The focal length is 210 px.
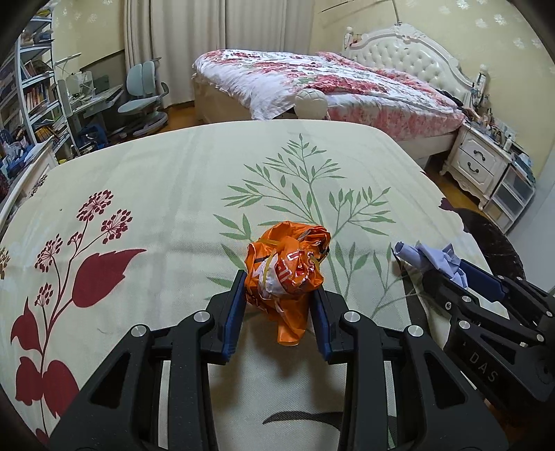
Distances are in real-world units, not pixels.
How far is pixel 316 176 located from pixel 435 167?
1.987 meters

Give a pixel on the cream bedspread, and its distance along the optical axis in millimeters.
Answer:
(167, 194), 191 millimeters

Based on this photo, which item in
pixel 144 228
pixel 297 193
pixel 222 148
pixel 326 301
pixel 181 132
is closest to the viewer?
pixel 326 301

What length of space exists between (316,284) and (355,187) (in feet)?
0.498

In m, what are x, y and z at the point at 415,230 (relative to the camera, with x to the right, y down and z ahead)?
(0.131, 0.006, 0.174)

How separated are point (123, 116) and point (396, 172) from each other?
270.9 cm

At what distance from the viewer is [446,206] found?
209 millimetres

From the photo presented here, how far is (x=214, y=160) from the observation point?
0.233 meters

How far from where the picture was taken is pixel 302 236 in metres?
0.107

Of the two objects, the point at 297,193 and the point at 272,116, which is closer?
the point at 297,193

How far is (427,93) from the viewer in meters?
1.068

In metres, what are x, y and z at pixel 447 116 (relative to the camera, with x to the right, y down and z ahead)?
(1.105, -0.706, 0.936)

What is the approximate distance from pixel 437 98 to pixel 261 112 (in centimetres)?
138.6

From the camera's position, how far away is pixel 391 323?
11.7cm

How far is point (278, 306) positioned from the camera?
8.7 cm

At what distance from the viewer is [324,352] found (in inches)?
2.54

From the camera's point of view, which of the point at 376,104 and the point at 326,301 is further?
the point at 376,104

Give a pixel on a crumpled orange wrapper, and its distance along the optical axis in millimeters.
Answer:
(286, 267), 87 millimeters

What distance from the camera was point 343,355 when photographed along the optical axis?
6.2 cm
